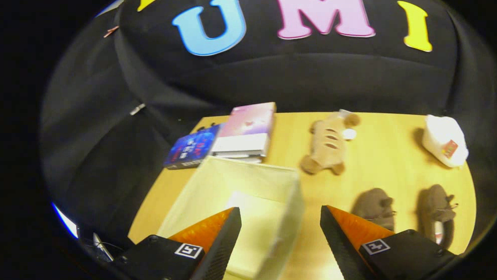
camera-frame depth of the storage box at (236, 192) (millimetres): 414
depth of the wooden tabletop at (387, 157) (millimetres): 340
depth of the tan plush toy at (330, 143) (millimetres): 383
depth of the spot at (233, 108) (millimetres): 821
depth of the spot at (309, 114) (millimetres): 629
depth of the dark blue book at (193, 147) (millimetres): 589
